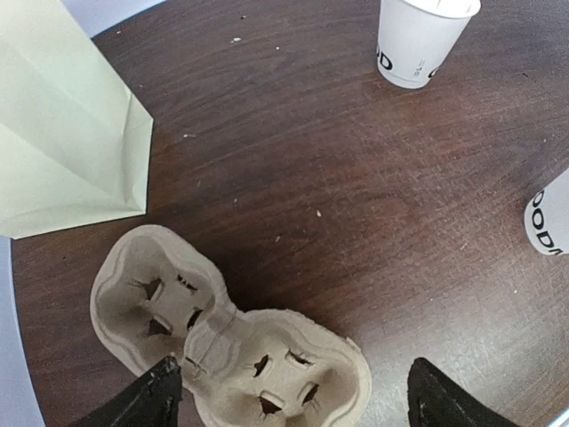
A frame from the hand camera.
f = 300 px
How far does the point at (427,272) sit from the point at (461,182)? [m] Approx. 0.092 metres.
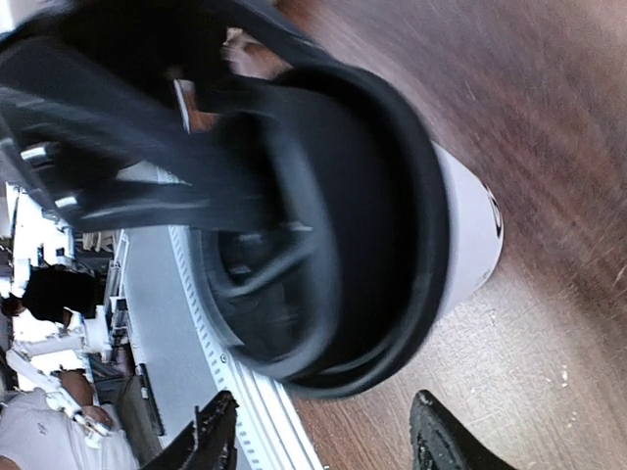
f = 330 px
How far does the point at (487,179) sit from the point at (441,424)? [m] Approx. 0.120 metres.
